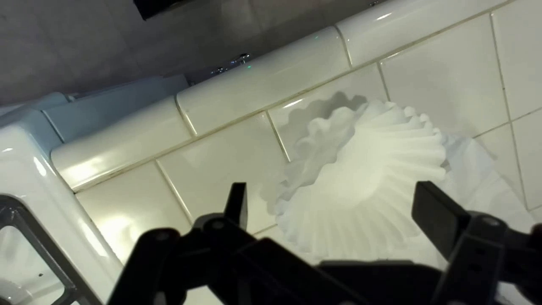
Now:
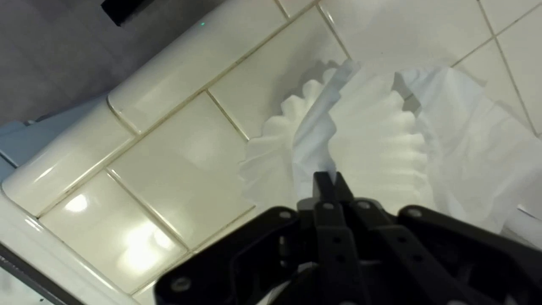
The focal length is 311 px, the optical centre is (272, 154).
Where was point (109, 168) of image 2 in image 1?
[158, 161]
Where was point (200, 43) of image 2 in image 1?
[273, 70]
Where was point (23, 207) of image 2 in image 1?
[66, 181]
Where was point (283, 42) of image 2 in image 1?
[341, 85]
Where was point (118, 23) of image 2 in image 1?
[145, 18]
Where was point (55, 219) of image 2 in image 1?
[91, 196]
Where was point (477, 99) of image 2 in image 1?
[488, 170]
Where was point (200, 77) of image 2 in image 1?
[263, 99]
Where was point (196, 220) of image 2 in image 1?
hidden
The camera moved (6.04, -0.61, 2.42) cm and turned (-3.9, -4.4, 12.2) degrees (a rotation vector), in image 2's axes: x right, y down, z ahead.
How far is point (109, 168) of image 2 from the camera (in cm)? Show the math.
Match in image 1: (158, 161)
Lens distortion: small
Corrected for the turn = (158, 161) rotated by (3.9, 4.4, -12.2) degrees = (186, 161)
Disparity in x = 186 - 109 = 77 px
Pixels from centre = 186 - 272 = -86 px
Depth = (focal length · move right - pixels from centre · move ahead) / disparity = (311 · 6.04 - (-86) · 2.42) / 77 = (1878.44 - (-208.12)) / 77 = 2086.56 / 77 = 27.1 cm
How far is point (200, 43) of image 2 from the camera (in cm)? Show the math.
Match in image 1: (273, 70)
Lens distortion: small
Corrected for the turn = (273, 70) rotated by (3.9, 4.4, -12.2) degrees = (277, 46)
Disparity in x = 277 - 200 = 77 px
Pixels from centre = 277 - 272 = 5 px
Depth = (focal length · move right - pixels from centre · move ahead) / disparity = (311 · 6.04 - 5 · 2.42) / 77 = (1878.44 - 12.1) / 77 = 1866.34 / 77 = 24.2 cm
